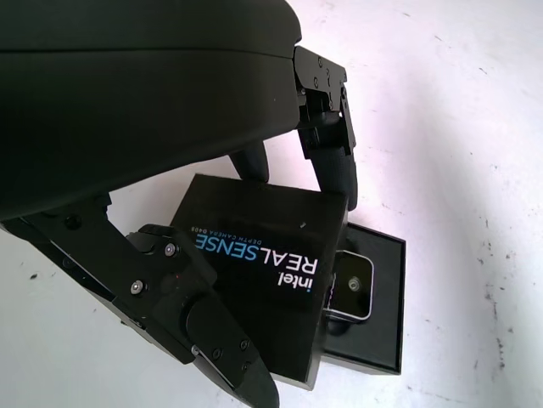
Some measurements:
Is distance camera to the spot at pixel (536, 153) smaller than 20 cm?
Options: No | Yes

No

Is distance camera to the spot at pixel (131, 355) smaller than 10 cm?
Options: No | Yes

No

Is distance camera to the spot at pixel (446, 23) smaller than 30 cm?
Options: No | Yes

No

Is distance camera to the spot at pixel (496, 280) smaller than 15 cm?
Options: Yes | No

No

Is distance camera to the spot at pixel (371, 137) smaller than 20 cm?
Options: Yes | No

No

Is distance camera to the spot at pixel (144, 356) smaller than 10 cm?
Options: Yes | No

No

